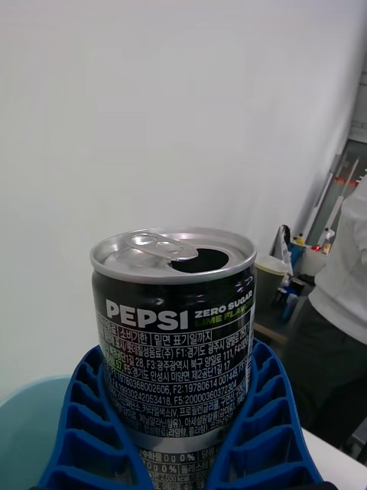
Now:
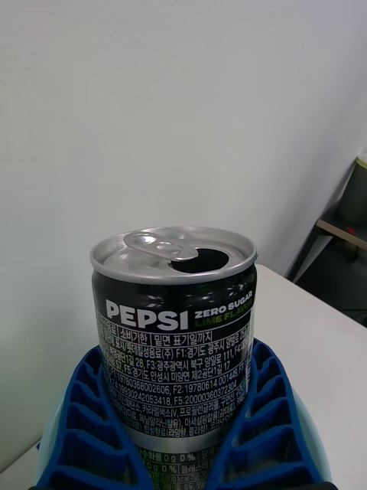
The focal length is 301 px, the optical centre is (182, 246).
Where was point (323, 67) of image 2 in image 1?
[194, 205]
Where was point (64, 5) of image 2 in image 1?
[18, 201]
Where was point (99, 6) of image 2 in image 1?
[36, 198]
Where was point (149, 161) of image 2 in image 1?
[62, 270]
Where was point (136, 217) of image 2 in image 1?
[51, 307]
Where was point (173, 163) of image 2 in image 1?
[80, 270]
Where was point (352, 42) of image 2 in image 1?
[214, 190]
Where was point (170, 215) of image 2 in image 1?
[78, 305]
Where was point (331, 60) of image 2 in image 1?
[199, 200]
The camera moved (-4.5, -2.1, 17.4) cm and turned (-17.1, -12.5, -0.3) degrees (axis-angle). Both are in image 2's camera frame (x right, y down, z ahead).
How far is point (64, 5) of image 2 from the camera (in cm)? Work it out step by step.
Same point in image 1: (18, 201)
Lens distortion: small
Without the rotation = (18, 201) rotated by (17.1, 12.5, 0.3) degrees = (85, 110)
Shift in y = 110 - 5 = 105 px
Pixels from centre = 110 - 246 = -136 px
Depth = (focal length × move down - pixels from centre × move ahead) / shift = (301 × (-2.1) - (-136) × 17.4) / 105 = (-632.1 - (-2366.4)) / 105 = 1734.3 / 105 = 16.5 cm
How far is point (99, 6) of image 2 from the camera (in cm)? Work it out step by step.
Same point in image 1: (36, 198)
Lens distortion: small
Without the rotation = (36, 198) rotated by (17.1, 12.5, 0.3) degrees = (102, 105)
Shift in y = 105 - 6 = 99 px
Pixels from centre = 105 - 246 = -141 px
Depth = (focal length × move down - pixels from centre × move ahead) / shift = (301 × (-2.1) - (-141) × 17.4) / 99 = (-632.1 - (-2453.4)) / 99 = 1821.3 / 99 = 18.4 cm
